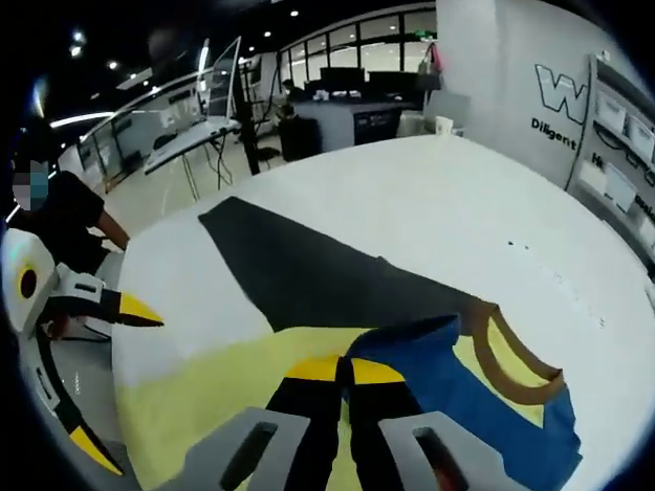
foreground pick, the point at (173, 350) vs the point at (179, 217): point at (173, 350)
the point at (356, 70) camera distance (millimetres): 2125
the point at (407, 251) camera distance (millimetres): 263
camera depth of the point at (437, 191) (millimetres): 376
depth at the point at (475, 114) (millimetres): 1586
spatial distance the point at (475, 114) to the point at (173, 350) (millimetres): 2609
